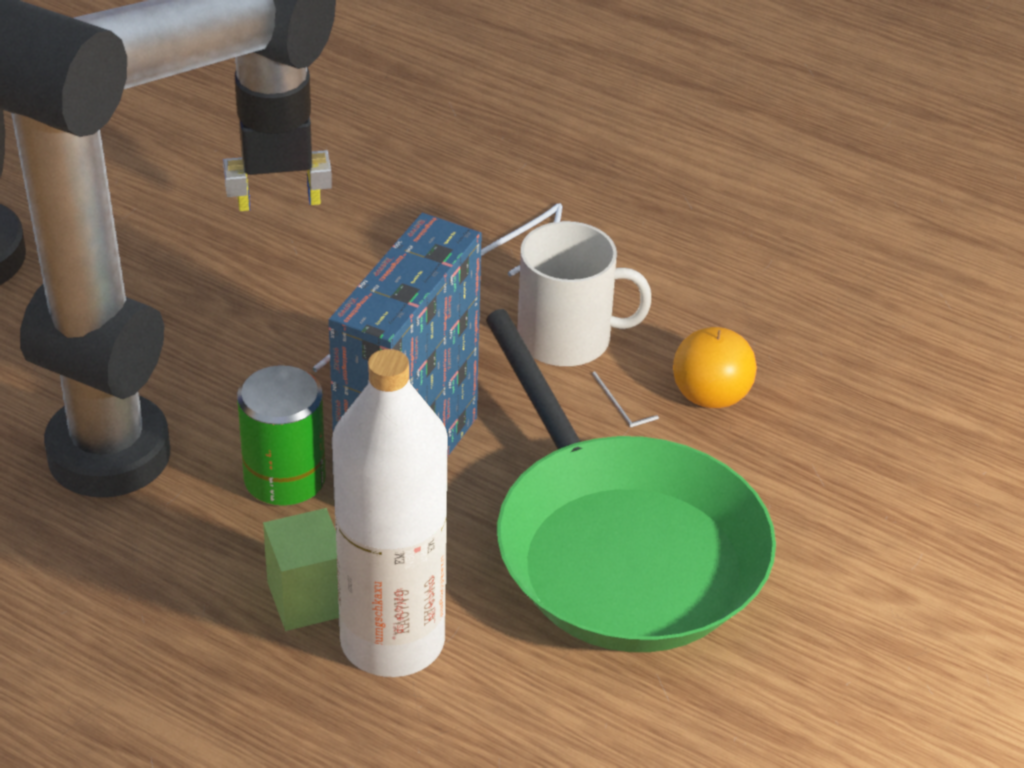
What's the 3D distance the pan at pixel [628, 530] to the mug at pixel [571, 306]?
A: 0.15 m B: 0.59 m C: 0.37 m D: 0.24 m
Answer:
D
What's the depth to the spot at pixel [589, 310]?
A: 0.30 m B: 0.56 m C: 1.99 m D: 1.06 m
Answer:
C
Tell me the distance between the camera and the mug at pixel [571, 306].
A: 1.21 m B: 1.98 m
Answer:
B
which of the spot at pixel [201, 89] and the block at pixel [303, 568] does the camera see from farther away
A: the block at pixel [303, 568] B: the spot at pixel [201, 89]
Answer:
B
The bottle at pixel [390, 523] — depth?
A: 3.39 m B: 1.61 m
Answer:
B
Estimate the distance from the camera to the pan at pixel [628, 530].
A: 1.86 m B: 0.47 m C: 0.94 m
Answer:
A
